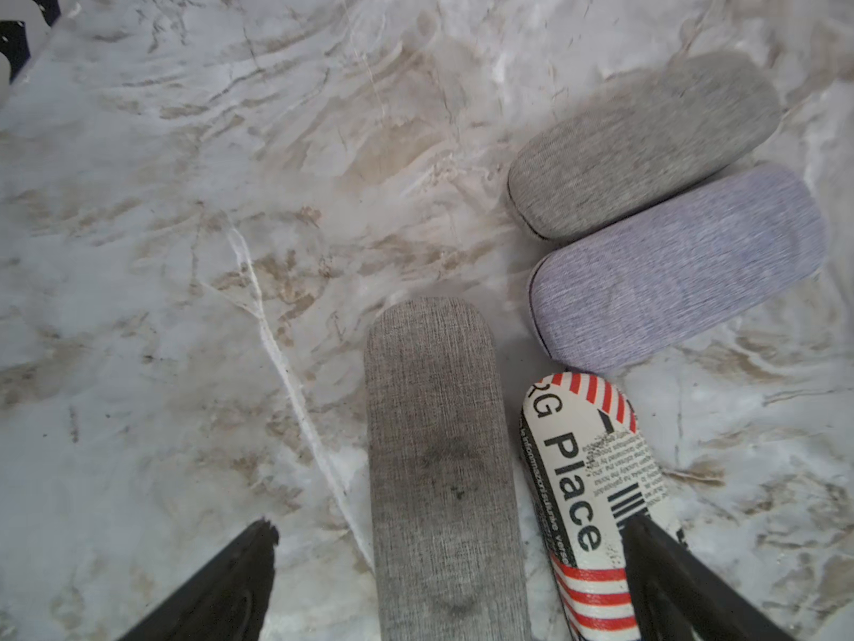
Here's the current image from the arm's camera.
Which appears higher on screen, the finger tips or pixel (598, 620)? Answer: In the photo, the finger tips appear higher than pixel (598, 620).
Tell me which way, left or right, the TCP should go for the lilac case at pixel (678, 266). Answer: Right, as far as I can tell.
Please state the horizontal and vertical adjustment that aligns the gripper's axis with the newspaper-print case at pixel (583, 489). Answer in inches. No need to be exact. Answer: In the gripper's own frame, pointing the fingers straight at the newspaper-print case at pixel (583, 489) calls for a shift of 2 inches right and 1 inch down.
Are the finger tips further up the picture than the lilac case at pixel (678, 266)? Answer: No.
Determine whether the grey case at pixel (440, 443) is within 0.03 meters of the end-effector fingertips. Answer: No
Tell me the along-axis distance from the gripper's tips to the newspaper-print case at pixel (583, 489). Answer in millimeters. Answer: It's 40 millimeters.
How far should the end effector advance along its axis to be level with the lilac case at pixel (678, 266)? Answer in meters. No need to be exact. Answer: The lilac case at pixel (678, 266) is 0.10 meters ahead.
